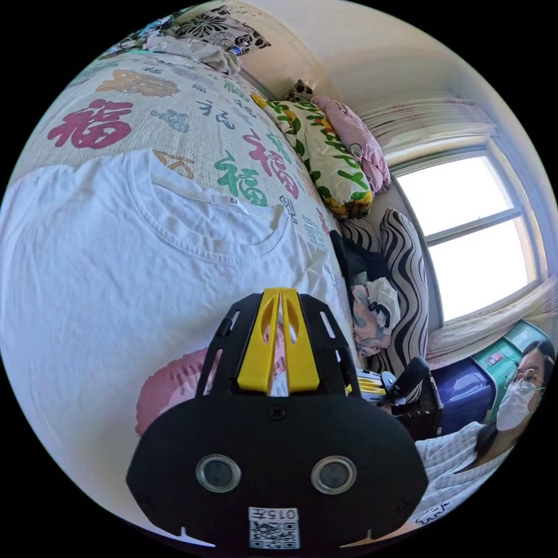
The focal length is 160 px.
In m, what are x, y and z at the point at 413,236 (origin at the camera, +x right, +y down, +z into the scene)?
(0.778, -0.282, 0.749)

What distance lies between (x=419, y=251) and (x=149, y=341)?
1.117m

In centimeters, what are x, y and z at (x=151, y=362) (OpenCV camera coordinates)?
(-9.5, 5.6, 8.9)

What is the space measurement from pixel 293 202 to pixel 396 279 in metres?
0.632

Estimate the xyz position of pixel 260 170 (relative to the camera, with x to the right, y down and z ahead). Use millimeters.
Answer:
(-43, -237, 290)

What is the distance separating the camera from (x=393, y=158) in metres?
1.024

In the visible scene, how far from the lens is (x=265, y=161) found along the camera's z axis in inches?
12.90

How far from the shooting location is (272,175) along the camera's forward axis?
0.330m

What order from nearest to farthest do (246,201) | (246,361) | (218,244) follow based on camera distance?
(246,361)
(218,244)
(246,201)

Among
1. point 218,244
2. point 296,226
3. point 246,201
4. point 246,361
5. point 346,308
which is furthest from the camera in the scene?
point 346,308

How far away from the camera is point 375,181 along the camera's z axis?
832mm

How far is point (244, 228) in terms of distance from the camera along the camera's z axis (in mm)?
201

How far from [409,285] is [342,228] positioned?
0.525 m

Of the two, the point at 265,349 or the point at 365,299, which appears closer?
the point at 265,349

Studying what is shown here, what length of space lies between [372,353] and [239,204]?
672 millimetres

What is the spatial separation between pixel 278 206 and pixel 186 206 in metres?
0.192

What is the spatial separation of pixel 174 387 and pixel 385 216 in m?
1.156

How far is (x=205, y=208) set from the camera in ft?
0.523

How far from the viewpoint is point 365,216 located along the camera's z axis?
1035mm

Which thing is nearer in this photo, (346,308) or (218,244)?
(218,244)

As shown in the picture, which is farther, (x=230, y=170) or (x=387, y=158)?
(x=387, y=158)

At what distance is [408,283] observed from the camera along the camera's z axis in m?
0.632

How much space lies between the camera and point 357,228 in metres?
0.916
